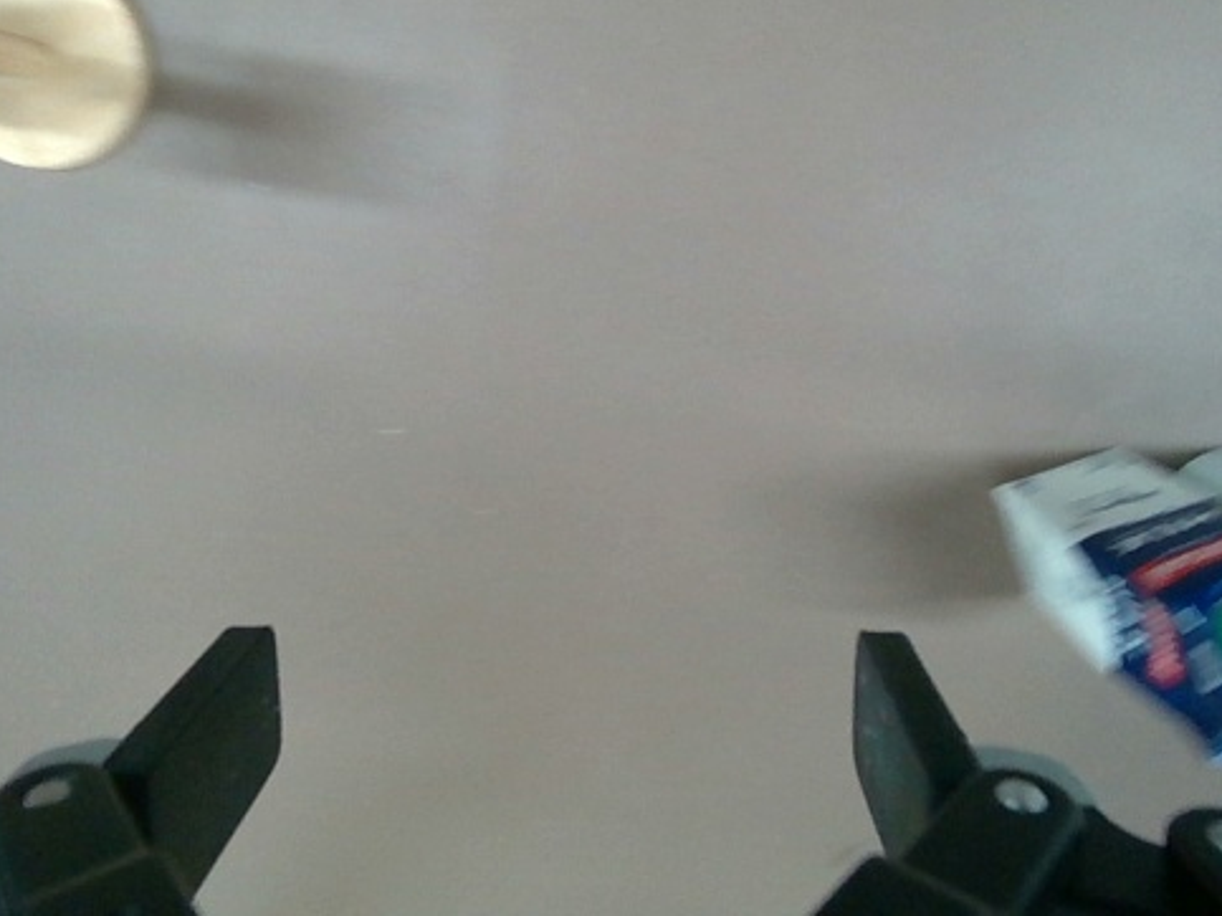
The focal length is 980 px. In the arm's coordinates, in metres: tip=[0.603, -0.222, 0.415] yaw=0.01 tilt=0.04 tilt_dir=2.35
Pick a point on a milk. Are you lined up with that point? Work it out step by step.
Milk: pixel (1162, 588)
Going straight down, the gripper lands at: (633, 383)
Error right in the image ~ 0.224 m
Error up in the image ~ -0.069 m
Image right, in the arm's axes = (cos(yaw), sin(yaw)) = (cos(0.01), sin(0.01)) = (1.000, 0.010)
Image up, in the arm's axes = (-sin(yaw), cos(yaw)) = (-0.010, 1.000)
Move = error right * image right + error up * image up = 0.224 * (1.000, 0.010) + (-0.069) * (-0.010, 1.000) = (0.225, -0.067) m
Target = tip + move = (0.603, -0.222) + (0.225, -0.067) = (0.828, -0.289) m
Length of the move = sqrt(0.225**2 + (-0.067)**2) = 0.235 m
Lined up (within 0.02 m)? 0.235 >= 0.02, so no
